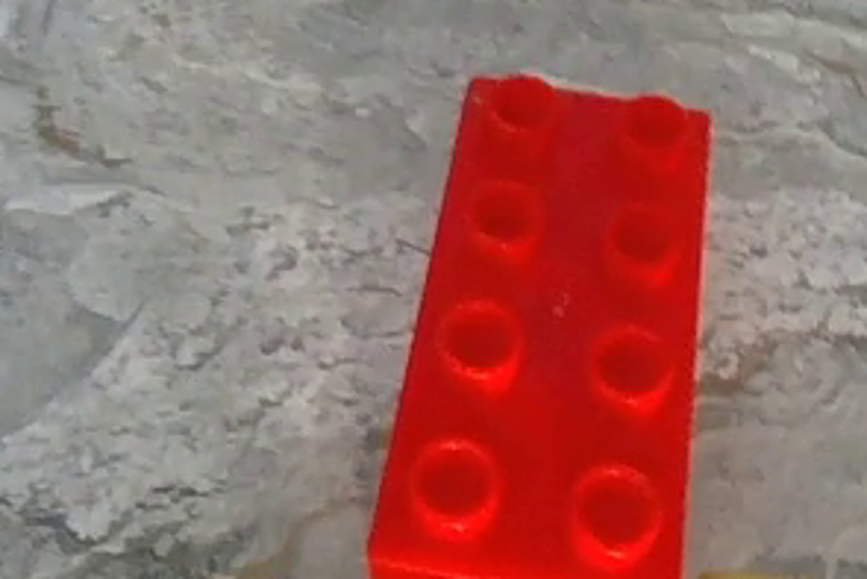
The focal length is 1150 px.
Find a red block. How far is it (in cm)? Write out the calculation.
Location: (548, 357)
Edge pixels: (413, 339), (694, 384)
Apparent size = sqrt((694 - 413)**2 + (384 - 339)**2) = 285 px
Physical size ~ 3.0 cm
Depth = focal length * physical size / apparent size = 1150 * 3.0 / 285 = 12.1 cm
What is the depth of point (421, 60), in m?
0.174
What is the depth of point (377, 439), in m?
0.140
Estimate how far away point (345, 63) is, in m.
0.173
